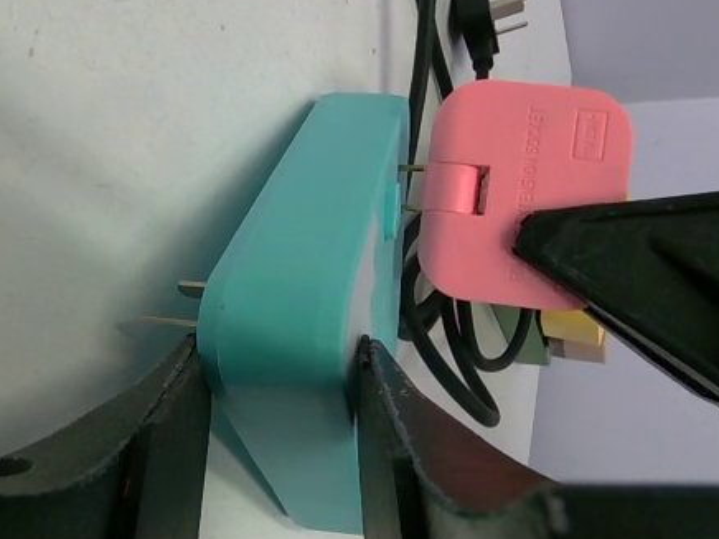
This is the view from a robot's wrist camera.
From the surface at x=42, y=142 to the surface at x=276, y=63 it is 9.6 cm.
In the real scene, the surface at x=294, y=96 and the surface at x=660, y=124 are separated by 75.5 cm, point to point.
In this photo, of the surface at x=660, y=124 and the surface at x=236, y=518, the more distant one is the surface at x=660, y=124.
From the lens, the surface at x=294, y=96 is about 21.7 cm away.
From where the picture was taken, the surface at x=716, y=149 is about 80.4 cm away.
Of the surface at x=276, y=63 and the surface at x=42, y=142, the camera is closer to the surface at x=42, y=142.
The surface at x=132, y=310 has a depth from the camera of 15.3 cm.
From the surface at x=132, y=310 to the surface at x=236, y=518 it is 8.3 cm.
